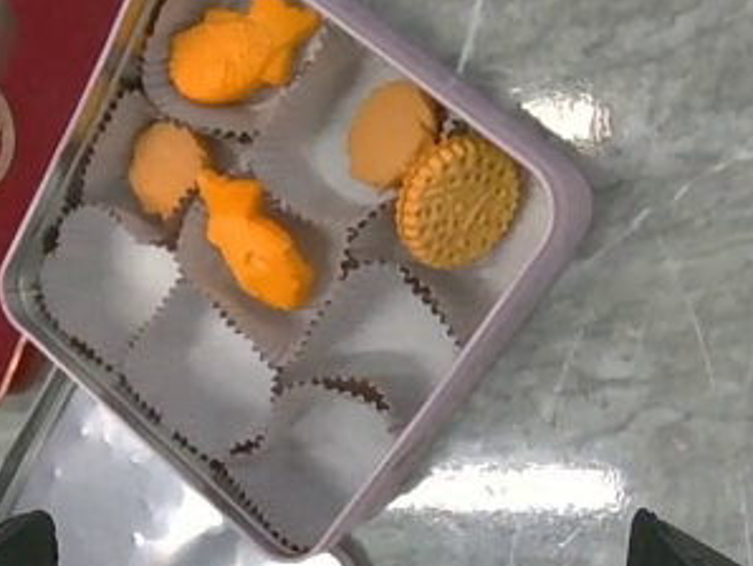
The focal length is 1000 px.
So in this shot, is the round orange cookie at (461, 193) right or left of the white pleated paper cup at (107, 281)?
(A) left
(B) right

B

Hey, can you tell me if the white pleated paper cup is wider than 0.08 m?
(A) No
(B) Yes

A

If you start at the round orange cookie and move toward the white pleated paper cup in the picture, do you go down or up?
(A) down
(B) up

A

